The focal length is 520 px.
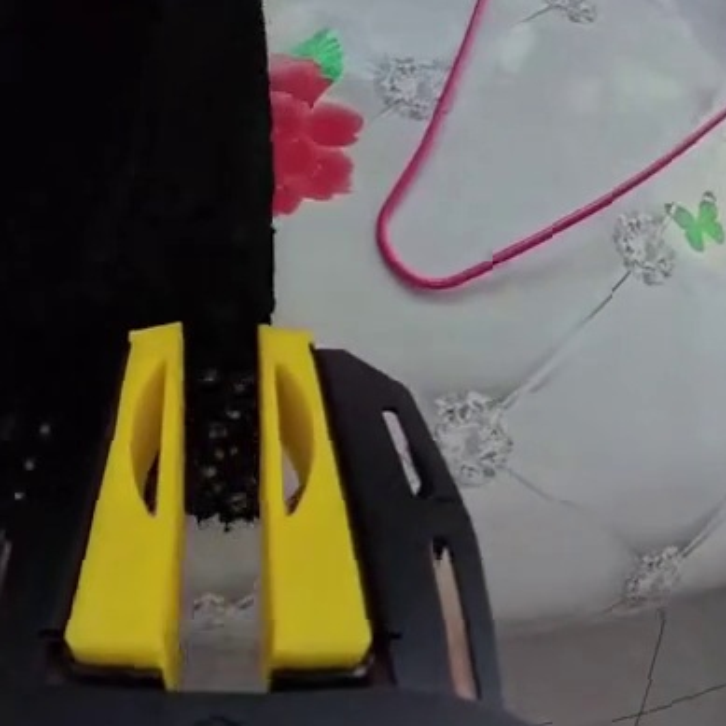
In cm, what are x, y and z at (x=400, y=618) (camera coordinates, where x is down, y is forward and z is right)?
(3.4, 6.7, 0.6)

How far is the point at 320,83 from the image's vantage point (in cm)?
21.5

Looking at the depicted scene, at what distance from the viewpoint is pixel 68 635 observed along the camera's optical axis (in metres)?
0.05

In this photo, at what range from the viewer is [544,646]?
201mm

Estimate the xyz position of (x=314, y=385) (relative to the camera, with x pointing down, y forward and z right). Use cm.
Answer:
(0.4, 9.9, -0.9)

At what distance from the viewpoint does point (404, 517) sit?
8.0cm

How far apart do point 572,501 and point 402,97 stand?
0.18 m

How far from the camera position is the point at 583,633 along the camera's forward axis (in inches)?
8.08

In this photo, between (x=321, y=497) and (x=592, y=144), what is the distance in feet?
0.75

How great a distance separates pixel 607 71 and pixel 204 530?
29.1 cm

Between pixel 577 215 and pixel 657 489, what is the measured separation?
120mm

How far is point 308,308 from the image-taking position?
7.89 inches

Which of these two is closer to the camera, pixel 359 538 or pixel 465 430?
pixel 359 538

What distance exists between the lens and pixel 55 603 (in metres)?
0.06

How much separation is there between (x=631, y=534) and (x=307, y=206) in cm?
19.3

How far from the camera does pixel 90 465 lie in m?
0.08

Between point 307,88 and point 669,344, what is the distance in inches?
7.69

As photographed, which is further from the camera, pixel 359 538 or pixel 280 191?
pixel 280 191

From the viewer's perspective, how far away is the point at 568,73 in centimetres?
23.8

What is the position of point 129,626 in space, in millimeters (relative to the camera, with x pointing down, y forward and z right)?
(34, 57, -27)
